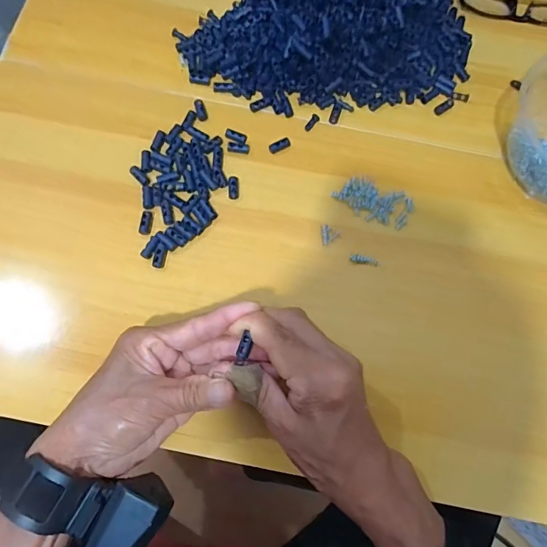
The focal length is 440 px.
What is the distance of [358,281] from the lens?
34.7 centimetres

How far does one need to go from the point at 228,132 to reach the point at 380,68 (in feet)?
0.500

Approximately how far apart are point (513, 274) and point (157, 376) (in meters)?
0.287

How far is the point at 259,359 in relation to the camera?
10.79 inches

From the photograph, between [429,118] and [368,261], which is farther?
[429,118]

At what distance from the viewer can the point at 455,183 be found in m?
0.392

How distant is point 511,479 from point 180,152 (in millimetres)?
357

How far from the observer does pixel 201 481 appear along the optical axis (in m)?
0.720

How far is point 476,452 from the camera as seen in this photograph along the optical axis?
1.000ft

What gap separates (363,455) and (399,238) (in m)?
0.185

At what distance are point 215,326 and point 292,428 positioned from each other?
79mm

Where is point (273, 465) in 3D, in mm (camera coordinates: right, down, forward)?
(0, 139, 303)

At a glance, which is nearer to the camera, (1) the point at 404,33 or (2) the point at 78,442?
(2) the point at 78,442

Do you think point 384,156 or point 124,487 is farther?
point 384,156

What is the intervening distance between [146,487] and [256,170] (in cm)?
25.9

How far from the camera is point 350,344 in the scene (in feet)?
1.073

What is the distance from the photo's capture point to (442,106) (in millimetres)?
423

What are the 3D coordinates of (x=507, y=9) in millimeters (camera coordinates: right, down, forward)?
(240, -268, 475)

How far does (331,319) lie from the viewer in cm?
33.5

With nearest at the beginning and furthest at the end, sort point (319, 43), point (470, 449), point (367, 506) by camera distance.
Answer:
point (367, 506), point (470, 449), point (319, 43)

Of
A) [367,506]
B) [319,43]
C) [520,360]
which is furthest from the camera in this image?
[319,43]

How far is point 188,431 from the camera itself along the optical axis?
0.313m

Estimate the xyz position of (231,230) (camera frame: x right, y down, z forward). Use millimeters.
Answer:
(-35, -34, 362)
